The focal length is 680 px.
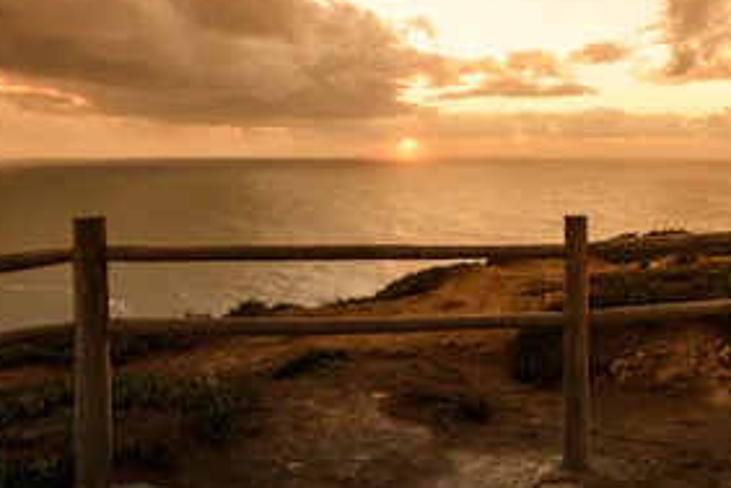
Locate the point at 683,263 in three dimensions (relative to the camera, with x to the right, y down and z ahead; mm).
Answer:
(7055, 473, 14037)

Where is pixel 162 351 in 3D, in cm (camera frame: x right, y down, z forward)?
(-319, 171, 1226)

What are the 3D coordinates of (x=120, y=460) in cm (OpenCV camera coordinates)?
(-179, 163, 587)

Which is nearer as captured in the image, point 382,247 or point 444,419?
point 382,247

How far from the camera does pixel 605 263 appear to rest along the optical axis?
18.2m

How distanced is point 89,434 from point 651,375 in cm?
567

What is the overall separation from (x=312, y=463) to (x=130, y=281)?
46111 millimetres

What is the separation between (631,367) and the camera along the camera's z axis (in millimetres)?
7765

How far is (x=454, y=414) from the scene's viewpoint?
6771 mm

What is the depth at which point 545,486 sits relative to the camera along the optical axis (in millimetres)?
4828

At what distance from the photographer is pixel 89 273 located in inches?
190

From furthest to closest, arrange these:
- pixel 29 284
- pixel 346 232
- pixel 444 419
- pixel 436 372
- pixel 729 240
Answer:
pixel 346 232, pixel 29 284, pixel 436 372, pixel 444 419, pixel 729 240

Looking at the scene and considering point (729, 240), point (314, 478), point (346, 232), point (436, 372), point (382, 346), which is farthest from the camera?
point (346, 232)

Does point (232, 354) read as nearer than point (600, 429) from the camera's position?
No

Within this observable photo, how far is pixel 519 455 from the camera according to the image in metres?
5.81

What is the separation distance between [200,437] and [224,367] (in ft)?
13.8

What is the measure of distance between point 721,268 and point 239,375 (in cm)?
847

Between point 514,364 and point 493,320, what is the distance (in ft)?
12.3

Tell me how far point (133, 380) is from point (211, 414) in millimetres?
1725

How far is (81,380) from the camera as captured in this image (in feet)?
16.5

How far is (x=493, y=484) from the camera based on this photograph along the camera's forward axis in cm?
527

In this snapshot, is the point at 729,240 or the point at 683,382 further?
the point at 683,382

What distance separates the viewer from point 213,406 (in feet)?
22.0
